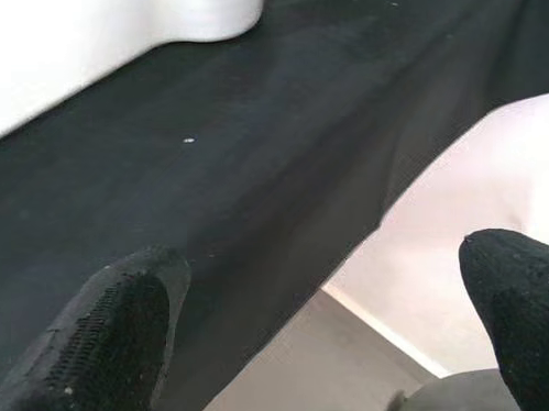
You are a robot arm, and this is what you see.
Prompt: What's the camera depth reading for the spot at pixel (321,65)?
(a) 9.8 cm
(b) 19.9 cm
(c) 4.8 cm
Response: (b)

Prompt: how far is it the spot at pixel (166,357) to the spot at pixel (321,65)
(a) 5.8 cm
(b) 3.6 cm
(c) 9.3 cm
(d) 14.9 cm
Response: (d)

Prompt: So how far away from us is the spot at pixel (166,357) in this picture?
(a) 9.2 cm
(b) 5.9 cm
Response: (a)

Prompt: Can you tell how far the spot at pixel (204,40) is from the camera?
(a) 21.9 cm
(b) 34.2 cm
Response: (a)

